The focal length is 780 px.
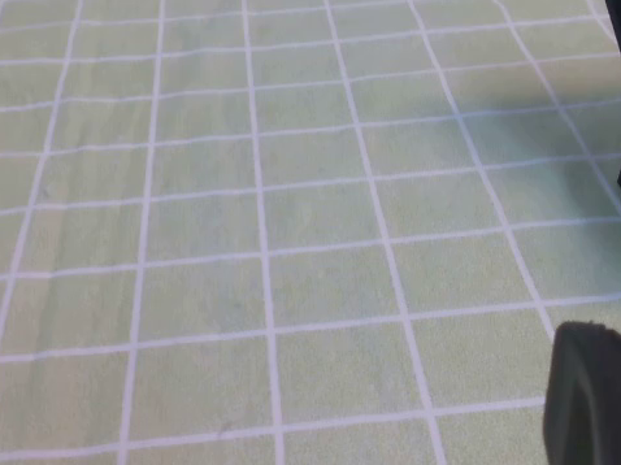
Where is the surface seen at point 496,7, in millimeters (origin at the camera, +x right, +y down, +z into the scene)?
(107, -130, 450)

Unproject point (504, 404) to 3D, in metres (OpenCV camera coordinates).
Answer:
(0.064, 0.057, 0.260)

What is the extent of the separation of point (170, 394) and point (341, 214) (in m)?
0.11

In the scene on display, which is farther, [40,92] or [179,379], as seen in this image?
[40,92]

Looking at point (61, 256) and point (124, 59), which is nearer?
point (61, 256)

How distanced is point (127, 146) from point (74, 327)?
11.1 centimetres

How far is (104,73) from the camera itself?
0.42 m

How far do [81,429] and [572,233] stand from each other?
199 mm

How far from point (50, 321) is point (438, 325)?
14.4cm

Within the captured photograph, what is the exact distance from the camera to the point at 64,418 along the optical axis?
0.27 metres

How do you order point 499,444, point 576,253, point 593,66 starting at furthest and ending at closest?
point 593,66, point 576,253, point 499,444

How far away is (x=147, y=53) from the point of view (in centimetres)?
43.5

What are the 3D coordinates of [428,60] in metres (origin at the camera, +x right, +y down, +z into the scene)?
(0.062, -0.091, 0.414)

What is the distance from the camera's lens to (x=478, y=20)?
1.448 feet

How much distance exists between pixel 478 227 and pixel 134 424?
0.15 metres

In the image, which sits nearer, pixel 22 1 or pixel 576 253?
pixel 576 253

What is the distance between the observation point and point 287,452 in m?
0.25

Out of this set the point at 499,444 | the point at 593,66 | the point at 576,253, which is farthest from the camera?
the point at 593,66

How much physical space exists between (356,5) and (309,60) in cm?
6.4

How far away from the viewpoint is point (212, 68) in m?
0.42

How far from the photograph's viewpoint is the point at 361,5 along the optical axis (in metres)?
0.46

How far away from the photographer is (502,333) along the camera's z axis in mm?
280

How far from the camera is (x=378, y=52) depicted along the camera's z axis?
422mm
